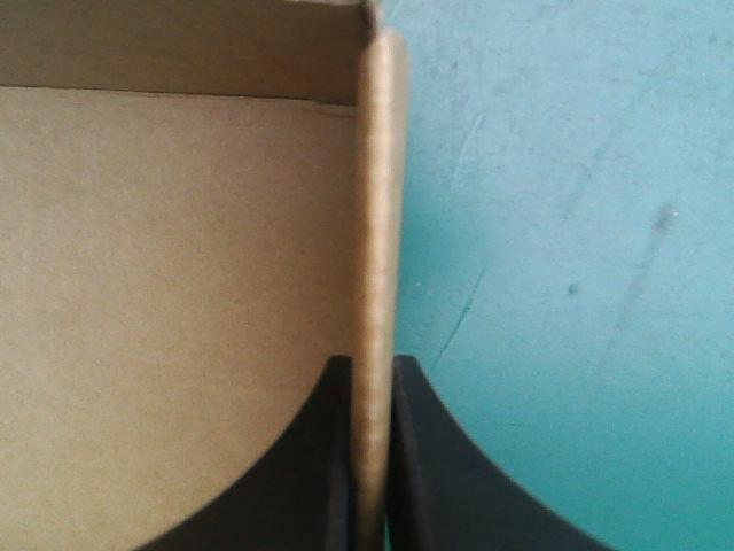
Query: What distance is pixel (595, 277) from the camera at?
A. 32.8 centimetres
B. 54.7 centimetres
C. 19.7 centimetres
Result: C.
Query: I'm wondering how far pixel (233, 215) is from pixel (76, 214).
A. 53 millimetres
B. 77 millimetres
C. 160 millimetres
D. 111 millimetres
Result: A.
